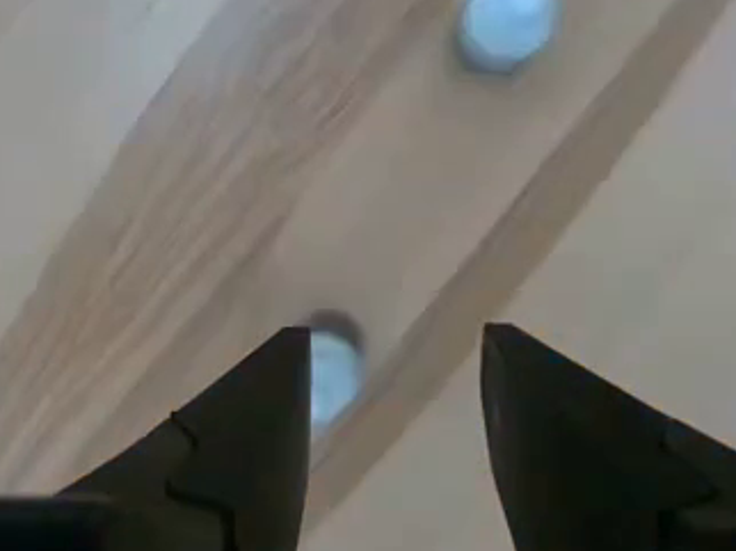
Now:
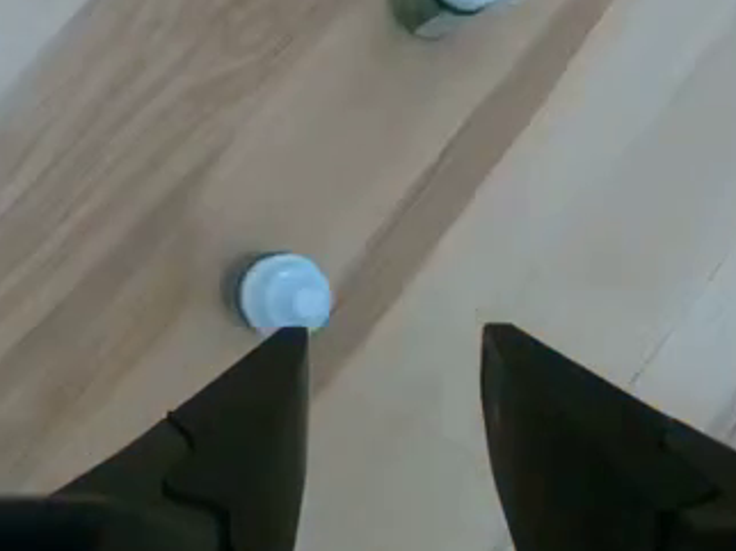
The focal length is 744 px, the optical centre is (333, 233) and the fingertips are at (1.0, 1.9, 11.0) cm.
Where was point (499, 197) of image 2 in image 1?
[588, 240]
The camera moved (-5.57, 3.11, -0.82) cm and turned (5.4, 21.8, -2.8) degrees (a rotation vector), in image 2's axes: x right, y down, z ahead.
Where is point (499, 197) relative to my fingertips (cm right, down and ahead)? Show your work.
In image 1: (588, 240)
Lens distortion: small
Without the rotation = (588, 240) rotated by (-5.4, -21.8, 2.8) degrees = (294, 314)
Disparity in x = 294 - 499 = -205 px
Pixels from centre = 294 - 333 = -39 px
Depth = (focal length · move right - pixels from centre · move ahead) / disparity = (744 · (-5.57) - (-39) · (-0.82)) / (-205) = (-4144.08 - 31.98) / (-205) = -4176.06 / (-205) = 20.4 cm
Right of the camera = (x - centre x) · depth / focal length = (499 - 333) · 20.4 / 744 = 4.6 cm
Down from the camera = (y - centre y) · depth / focal length = (197 - 233) · 20.4 / 744 = -1.0 cm
Offset = (right, down, depth) - fingertips = (4.6, -1.0, 20.4) - (1.0, 1.9, 11.0) = (3.6, -2.9, 9.4) cm
Between the fingers? no
